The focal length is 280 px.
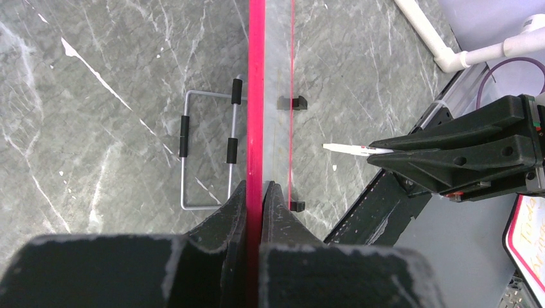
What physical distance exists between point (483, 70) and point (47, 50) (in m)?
0.816

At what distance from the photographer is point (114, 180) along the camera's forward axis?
1.054ft

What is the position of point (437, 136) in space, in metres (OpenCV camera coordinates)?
(0.150, -0.017, 0.249)

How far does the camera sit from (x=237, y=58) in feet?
1.265

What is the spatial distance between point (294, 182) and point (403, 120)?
0.264 m

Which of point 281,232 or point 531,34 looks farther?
point 531,34

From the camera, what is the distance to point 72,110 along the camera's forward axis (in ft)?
0.999

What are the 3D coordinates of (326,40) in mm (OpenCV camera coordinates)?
(90, -188, 451)

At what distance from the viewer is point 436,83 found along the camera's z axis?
56.8 centimetres

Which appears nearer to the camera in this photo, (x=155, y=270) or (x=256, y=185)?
(x=155, y=270)

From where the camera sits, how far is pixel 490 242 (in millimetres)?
655

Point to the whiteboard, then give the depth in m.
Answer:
[256, 77], 0.096 m

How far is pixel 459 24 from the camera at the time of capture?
0.590m

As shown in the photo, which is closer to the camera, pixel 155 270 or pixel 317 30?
pixel 155 270

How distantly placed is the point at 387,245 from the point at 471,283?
0.301m

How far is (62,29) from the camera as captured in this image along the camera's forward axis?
11.81 inches

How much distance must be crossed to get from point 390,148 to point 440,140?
4.4 cm

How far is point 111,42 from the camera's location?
320mm
